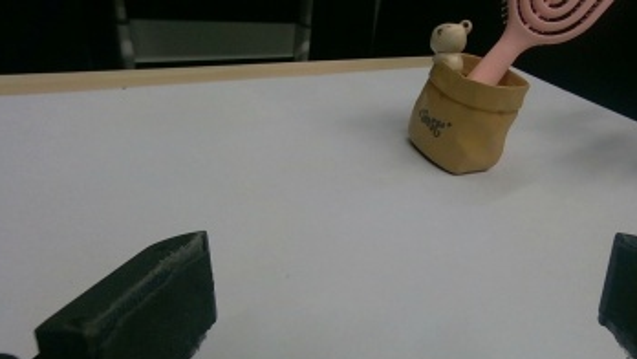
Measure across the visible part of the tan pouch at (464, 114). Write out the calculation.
Actual span ≈ 7.5 cm
Edges: (420, 96), (506, 132)
Span in pixels = √((506 − 420)² + (132 − 96)²) = 93 px
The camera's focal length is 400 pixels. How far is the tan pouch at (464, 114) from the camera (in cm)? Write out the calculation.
Distance = focal length × actual span ÷ span in pixels = 400 × 7.5 ÷ 93 = 32.3 cm
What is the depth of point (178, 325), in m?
0.070
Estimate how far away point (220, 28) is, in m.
1.648
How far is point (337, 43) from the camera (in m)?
1.983
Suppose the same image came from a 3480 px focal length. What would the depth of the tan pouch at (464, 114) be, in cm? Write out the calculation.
Distance = focal length × actual span ÷ span in pixels = 3480 × 7.5 ÷ 93 = 280.6 cm
